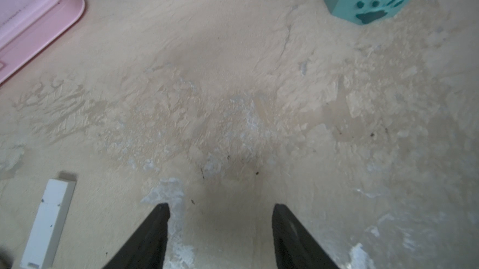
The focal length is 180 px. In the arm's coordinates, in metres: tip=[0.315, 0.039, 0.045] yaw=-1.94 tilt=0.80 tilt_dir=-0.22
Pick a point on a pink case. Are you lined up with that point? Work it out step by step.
Pink case: pixel (23, 2)
Spot straight below the gripper: (228, 207)
Error right in the image ≈ -0.175 m
Error up in the image ≈ 0.152 m
Image right, in the arm's axes = (cos(yaw), sin(yaw)) = (cos(-1.94), sin(-1.94)) = (-0.361, -0.933)
Image up, in the arm's axes = (-sin(yaw), cos(yaw)) = (0.933, -0.361)
Move = error right × image right + error up × image up = -0.175 × (-0.361, -0.933) + 0.152 × (0.933, -0.361) = (0.205, 0.108) m
Target = tip + move = (0.315, 0.039) + (0.205, 0.108) = (0.520, 0.147) m
Distance to move = √(0.205² + 0.108²) = 0.232 m
Lined up (within 0.02 m)? 0.232 ≥ 0.02, so no
